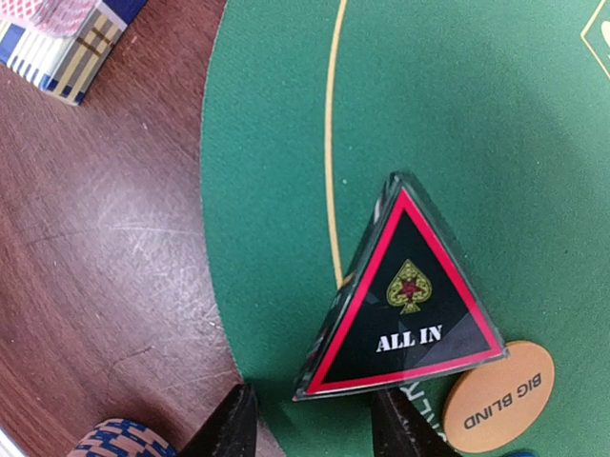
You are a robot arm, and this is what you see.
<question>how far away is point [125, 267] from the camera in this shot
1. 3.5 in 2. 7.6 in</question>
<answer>1</answer>
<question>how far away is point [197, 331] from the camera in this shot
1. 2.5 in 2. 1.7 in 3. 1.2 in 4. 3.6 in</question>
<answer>4</answer>
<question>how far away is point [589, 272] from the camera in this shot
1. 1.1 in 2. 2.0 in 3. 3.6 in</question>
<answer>3</answer>
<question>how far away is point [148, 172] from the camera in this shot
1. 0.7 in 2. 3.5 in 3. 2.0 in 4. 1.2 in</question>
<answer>2</answer>
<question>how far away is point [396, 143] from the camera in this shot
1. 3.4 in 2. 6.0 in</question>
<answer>1</answer>
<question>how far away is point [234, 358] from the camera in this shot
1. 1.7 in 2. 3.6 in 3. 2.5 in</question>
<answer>2</answer>
